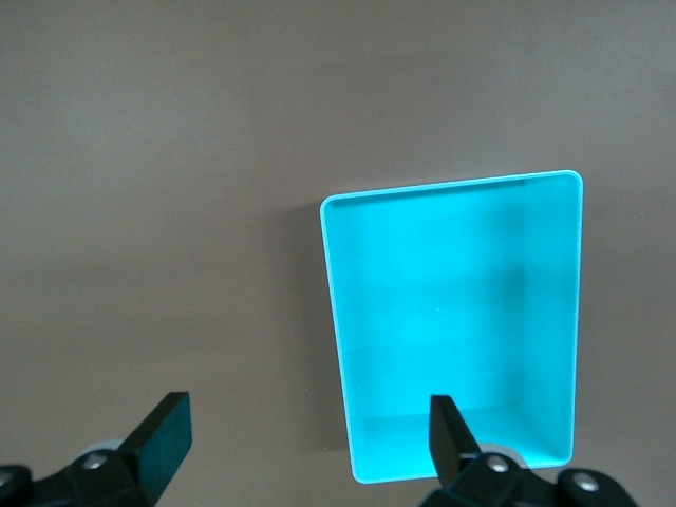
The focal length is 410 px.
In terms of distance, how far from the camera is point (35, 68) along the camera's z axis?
0.45m

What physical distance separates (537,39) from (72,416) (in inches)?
28.94

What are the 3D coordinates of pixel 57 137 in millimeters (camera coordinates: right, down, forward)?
(-323, -134, 461)

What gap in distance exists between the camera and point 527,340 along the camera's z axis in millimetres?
500

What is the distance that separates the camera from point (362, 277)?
0.50m

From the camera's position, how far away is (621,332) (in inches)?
20.07

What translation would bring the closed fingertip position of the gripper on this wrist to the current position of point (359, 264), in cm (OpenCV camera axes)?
(3.4, -4.8, 32.9)

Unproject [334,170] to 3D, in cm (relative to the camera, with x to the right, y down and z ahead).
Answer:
(-0.7, -9.7, 46.8)

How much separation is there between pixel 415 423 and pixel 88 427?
0.44 metres

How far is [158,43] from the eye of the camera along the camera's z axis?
0.44 meters

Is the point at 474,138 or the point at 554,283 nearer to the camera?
the point at 554,283

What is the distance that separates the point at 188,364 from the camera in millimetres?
526

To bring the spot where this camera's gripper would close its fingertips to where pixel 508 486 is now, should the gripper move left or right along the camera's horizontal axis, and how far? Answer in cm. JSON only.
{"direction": "right", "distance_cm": 5.1}

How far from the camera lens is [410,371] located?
0.53 metres

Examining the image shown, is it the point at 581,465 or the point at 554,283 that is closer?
the point at 554,283

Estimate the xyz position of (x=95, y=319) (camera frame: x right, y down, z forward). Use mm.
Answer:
(-309, 81, 512)

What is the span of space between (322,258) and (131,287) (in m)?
0.24

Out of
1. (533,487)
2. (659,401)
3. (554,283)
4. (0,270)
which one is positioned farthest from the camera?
(659,401)

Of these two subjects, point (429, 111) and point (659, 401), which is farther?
point (659, 401)

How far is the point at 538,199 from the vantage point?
17.43 inches

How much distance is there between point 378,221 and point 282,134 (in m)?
0.15

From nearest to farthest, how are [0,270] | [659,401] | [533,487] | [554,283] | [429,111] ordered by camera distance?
[533,487] → [554,283] → [429,111] → [0,270] → [659,401]

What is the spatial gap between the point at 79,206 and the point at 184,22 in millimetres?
242

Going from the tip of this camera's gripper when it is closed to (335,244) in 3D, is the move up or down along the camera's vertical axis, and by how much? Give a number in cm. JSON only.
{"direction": "up", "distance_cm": 7.2}

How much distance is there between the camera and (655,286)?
496 mm

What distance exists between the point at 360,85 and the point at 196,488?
0.58 metres

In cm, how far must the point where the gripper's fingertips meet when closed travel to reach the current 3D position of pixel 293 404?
40.1
